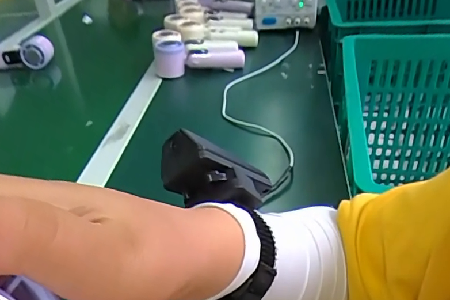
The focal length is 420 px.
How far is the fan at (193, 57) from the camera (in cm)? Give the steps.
Edge pixels: (154, 59), (244, 59)
Actual span ≈ 17.7 cm
Apparent span = 244 - 154 = 90 px
Distance from the camera = focal length * actual span / apparent span = 420 * 17.7 / 90 = 82.6 cm
